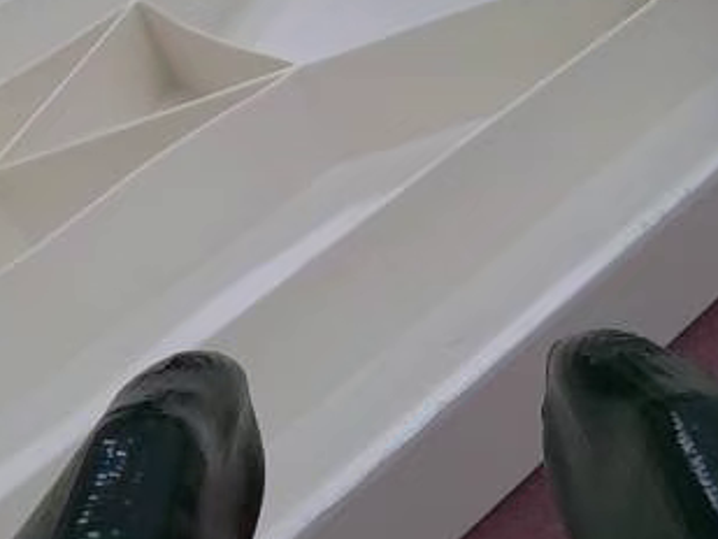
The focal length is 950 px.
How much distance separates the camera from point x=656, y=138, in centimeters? 20.4 cm
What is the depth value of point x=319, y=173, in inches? 9.0 in
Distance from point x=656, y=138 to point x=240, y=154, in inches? 3.6 in
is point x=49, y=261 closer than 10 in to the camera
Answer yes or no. yes
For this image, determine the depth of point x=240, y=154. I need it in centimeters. 21.6 cm
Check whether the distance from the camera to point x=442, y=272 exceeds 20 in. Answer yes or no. no
